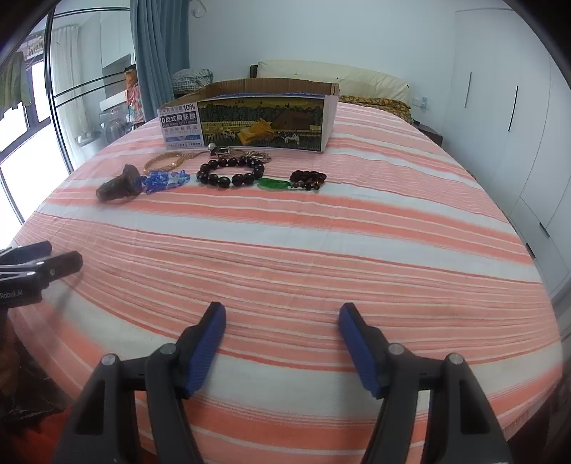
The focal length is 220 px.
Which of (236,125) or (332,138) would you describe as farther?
(332,138)

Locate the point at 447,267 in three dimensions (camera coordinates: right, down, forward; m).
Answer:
(0.137, 0.017, 0.143)

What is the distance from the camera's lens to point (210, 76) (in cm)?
187.9

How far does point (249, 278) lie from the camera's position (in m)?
0.140

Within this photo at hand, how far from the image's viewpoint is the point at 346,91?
1.777m

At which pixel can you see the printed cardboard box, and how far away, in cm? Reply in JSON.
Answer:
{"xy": [249, 121], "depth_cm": 27.0}

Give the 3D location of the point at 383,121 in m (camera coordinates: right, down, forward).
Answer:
(0.284, -0.352, 0.494)

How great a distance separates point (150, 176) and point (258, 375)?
0.259 m

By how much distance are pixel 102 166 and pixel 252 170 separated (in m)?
0.339

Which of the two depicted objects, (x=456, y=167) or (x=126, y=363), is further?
(x=456, y=167)

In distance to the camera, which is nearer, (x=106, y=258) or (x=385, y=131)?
(x=106, y=258)

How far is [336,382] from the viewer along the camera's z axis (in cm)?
9.2

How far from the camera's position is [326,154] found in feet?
0.922

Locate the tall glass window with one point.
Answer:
[21,142]

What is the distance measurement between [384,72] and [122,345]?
9.104ft

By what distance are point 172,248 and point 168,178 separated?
0.405 feet

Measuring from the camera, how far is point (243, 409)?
0.082m

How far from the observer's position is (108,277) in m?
0.134

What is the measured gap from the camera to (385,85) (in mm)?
1665
